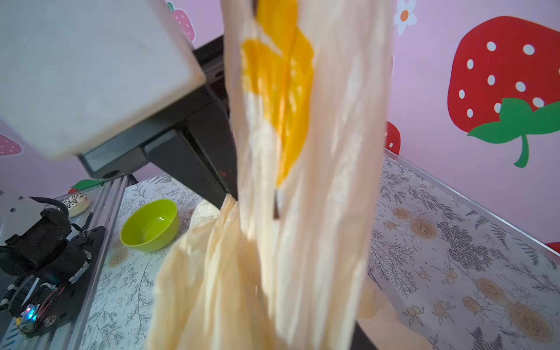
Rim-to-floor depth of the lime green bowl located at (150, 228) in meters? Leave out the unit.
0.042
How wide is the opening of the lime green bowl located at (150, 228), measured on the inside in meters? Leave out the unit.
0.106
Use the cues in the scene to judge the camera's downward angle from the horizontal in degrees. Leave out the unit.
40
